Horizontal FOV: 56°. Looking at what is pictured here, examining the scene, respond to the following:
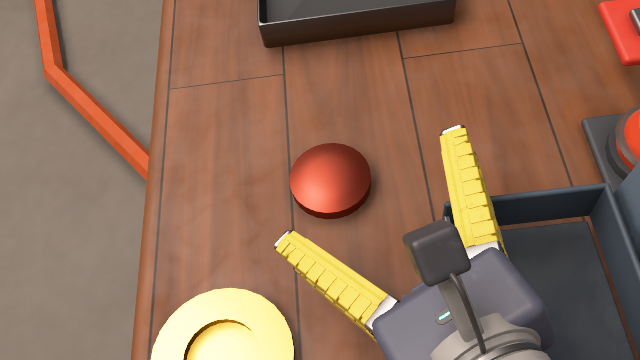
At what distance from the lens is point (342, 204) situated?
1.683 feet

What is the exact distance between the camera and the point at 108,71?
1.828m

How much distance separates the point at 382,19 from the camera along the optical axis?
0.611 m

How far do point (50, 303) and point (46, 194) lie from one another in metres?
0.318

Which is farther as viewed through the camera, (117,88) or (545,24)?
(117,88)

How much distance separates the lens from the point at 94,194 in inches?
62.96

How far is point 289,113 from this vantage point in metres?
0.588

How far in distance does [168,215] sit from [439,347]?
0.300 metres

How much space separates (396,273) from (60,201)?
1.337m

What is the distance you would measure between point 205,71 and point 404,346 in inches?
15.40

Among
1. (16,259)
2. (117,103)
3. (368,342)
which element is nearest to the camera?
(368,342)

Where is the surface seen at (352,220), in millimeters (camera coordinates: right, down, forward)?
(28, 35, 520)

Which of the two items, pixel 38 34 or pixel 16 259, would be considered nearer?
pixel 16 259

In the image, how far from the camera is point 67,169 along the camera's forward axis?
5.420 ft

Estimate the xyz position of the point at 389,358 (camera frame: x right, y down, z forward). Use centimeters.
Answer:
(3.9, 10.1, 34.2)

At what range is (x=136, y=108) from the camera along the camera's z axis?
5.706ft

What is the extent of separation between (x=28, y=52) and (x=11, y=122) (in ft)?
0.909

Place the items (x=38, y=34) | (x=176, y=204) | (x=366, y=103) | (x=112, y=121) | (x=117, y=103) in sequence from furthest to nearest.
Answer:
1. (x=38, y=34)
2. (x=117, y=103)
3. (x=112, y=121)
4. (x=366, y=103)
5. (x=176, y=204)

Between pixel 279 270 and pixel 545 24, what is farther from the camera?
pixel 545 24

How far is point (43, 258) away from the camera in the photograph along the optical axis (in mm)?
1515

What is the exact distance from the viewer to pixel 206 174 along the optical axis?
0.561m

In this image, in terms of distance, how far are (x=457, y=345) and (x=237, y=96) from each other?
36.8 centimetres

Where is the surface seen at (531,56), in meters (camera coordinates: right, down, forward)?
(0.207, -0.121, 0.592)
